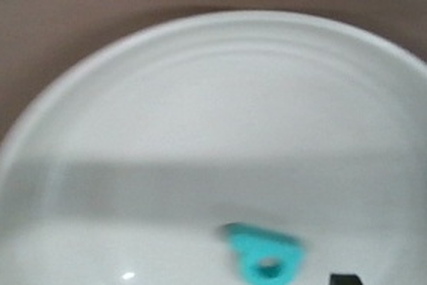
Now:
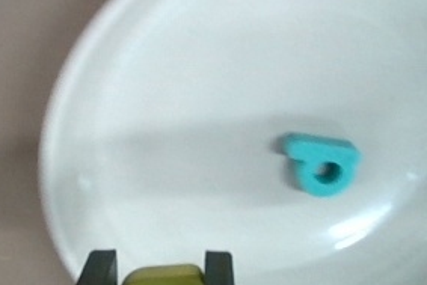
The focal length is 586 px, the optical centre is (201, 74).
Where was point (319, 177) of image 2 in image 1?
[259, 270]
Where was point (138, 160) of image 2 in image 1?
[80, 234]
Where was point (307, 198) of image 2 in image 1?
out of view
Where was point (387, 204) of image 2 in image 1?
out of view
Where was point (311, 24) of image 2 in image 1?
[257, 125]
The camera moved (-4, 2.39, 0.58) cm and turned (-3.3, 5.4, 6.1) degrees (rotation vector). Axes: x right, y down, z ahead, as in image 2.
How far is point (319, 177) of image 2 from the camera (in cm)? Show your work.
Match in image 1: (259, 270)
Lens distortion: small
With the camera's turn undone = (259, 270) rotated by (3.3, -5.4, -6.1) degrees = (221, 228)
Shift in x = 221 - 319 = -98 px
Pixels from centre = 221 - 201 = 20 px
Depth = (focal length * move right - pixels from centre * move ahead) / shift = (586 * (-4) - 20 * 0.58) / (-98) = (-2344 - 11.6) / (-98) = -2355.6 / (-98) = 24.0 cm
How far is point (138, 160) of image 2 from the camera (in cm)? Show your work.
Match in image 1: (80, 234)
Lens distortion: small
With the camera's turn undone = (80, 234) rotated by (3.3, -5.4, -6.1) degrees = (40, 216)
Shift in x = 40 - 138 = -98 px
Pixels from centre = 40 - 201 = -161 px
Depth = (focal length * move right - pixels from centre * move ahead) / shift = (586 * (-4) - (-161) * 0.58) / (-98) = (-2344 - (-93.38)) / (-98) = -2250.62 / (-98) = 23.0 cm
